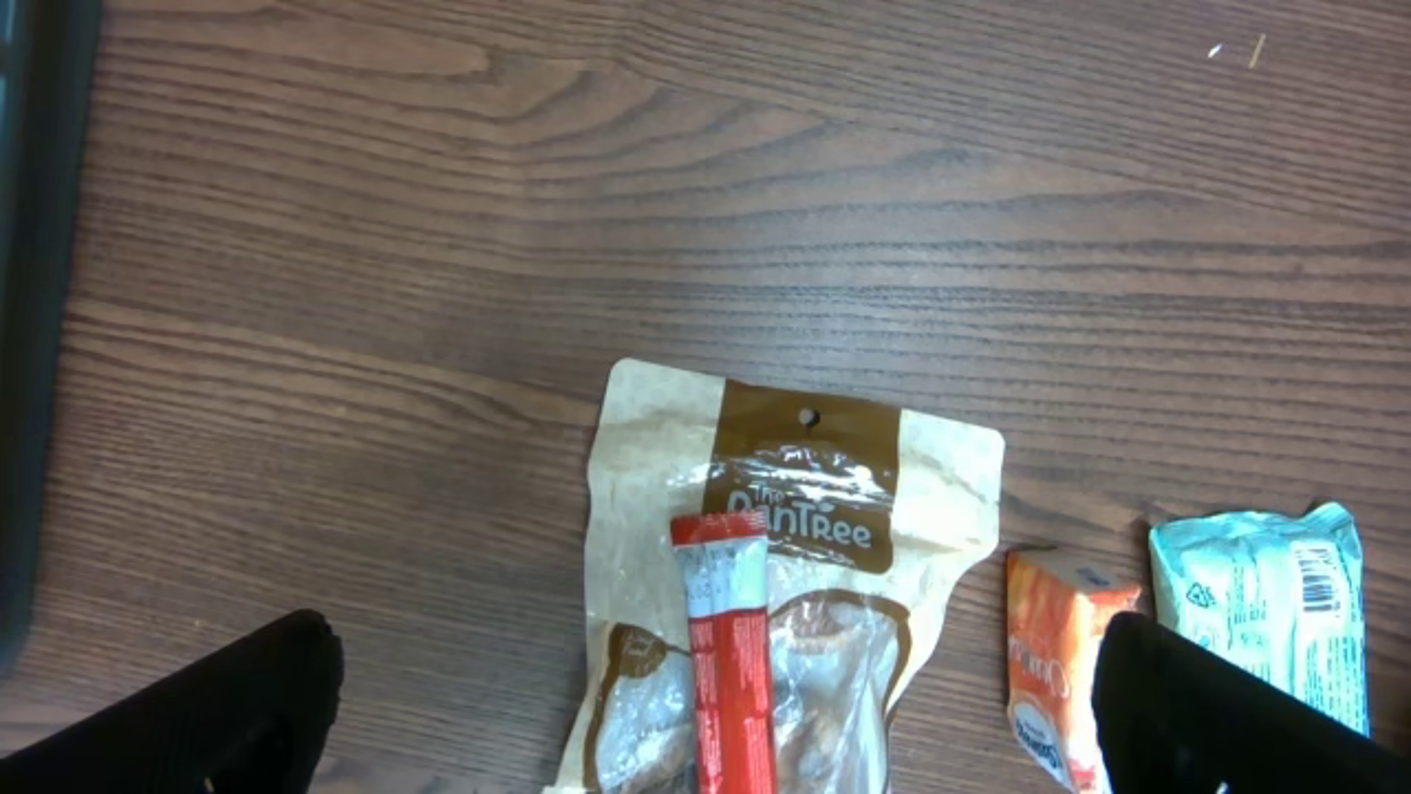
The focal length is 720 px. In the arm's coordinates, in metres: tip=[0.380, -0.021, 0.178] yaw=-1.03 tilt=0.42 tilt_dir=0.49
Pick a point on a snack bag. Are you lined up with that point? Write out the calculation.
Snack bag: at (1070, 596)
Where the gripper would land: (694, 476)
Error right in the image ≈ 0.126 m
Error up in the image ≈ -0.036 m
Image right, in the arm's axes = (cos(yaw), sin(yaw)) = (cos(-1.03), sin(-1.03)) = (0.515, -0.857)
Image up, in the arm's axes = (-sin(yaw), cos(yaw)) = (0.857, 0.515)
Move = error right × image right + error up × image up = 0.126 × (0.515, -0.857) + (-0.036) × (0.857, 0.515) = (0.034, -0.127) m
New position = tip + move = (0.380, -0.021) + (0.034, -0.127) = (0.414, -0.148) m
Length of the move = √(0.034² + (-0.127)²) = 0.131 m
Lined up (within 0.02 m)? 0.131 ≥ 0.02, so no
